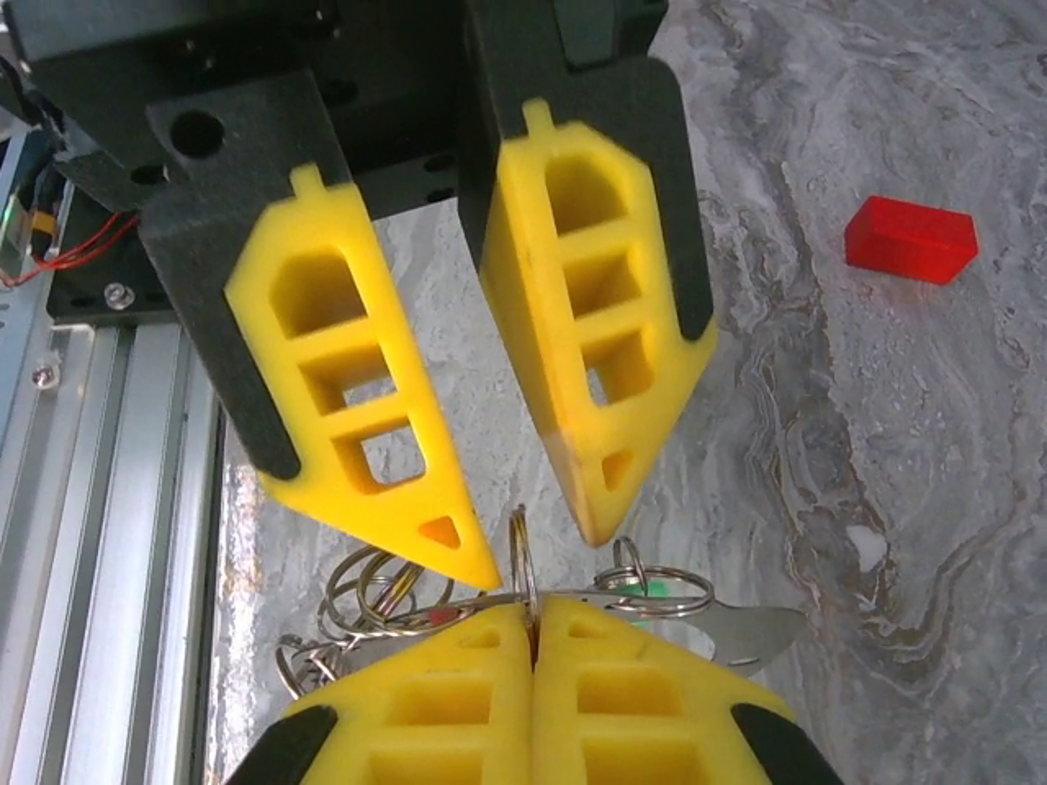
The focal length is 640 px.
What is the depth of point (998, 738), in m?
0.262
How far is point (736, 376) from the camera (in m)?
0.334
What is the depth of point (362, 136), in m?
0.109
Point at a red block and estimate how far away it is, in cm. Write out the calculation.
Pixel: (900, 237)
Endpoints: (904, 275), (919, 204)
Apparent size = √((919 - 904)² + (275 - 204)²) = 73 px
Actual size ≈ 3.9 cm
Depth = focal length · actual size / apparent size = 640 · 3.9 / 73 = 34.2 cm
